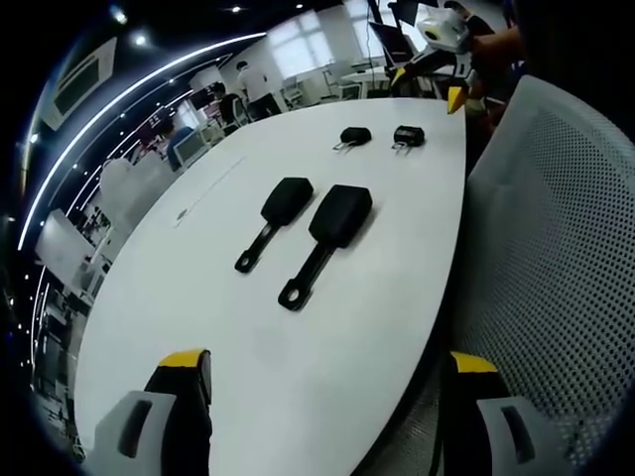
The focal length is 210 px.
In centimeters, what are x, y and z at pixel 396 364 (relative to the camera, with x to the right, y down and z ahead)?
(5.4, 8.7, 13.7)

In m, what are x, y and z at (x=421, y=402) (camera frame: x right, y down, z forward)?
(0.071, 0.113, 0.114)

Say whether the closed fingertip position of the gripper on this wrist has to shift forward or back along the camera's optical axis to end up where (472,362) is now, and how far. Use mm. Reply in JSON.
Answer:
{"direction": "back", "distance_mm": 43}

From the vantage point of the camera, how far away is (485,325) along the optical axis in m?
0.120

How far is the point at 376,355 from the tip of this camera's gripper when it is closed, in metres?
0.053

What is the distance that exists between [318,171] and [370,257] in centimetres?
19.5

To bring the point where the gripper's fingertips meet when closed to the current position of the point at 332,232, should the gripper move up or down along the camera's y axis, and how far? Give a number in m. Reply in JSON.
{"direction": "up", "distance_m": 0.076}

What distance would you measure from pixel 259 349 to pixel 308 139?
43.5cm

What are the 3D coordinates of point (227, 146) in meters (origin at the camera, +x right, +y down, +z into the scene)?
(-0.370, -0.395, 0.666)

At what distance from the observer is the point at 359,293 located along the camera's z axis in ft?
0.604

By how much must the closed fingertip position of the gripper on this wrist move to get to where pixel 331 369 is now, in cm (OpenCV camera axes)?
(0.2, 3.7, 3.4)

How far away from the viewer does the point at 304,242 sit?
0.241 metres

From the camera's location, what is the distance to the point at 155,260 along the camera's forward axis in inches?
13.65

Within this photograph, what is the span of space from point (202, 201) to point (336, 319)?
1.346ft

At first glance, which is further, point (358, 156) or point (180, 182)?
point (180, 182)

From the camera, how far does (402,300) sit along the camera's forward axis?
0.548 feet

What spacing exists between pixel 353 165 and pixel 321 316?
239mm

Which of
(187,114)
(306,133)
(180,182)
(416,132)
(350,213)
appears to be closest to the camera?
(350,213)

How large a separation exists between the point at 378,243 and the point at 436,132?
29.6cm

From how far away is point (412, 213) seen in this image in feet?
0.720

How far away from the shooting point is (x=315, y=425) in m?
0.122

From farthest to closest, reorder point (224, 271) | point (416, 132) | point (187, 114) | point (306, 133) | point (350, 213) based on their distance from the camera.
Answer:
point (187, 114) > point (306, 133) > point (416, 132) > point (224, 271) > point (350, 213)

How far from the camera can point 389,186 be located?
25.7cm

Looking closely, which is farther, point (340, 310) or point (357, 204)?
point (357, 204)

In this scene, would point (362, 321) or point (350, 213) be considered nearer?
point (362, 321)

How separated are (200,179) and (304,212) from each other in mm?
454

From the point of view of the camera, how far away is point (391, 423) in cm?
11.0
